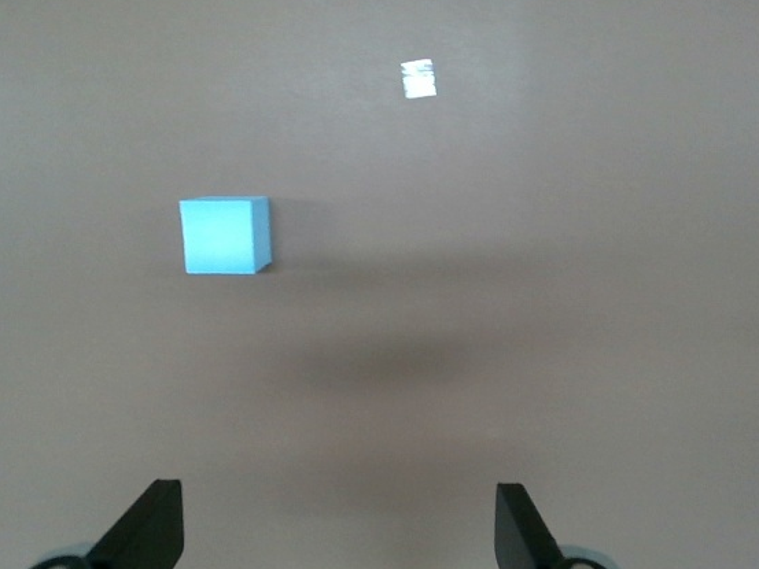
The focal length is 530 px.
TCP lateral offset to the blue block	11.2 cm to the left
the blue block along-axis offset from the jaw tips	27.9 cm
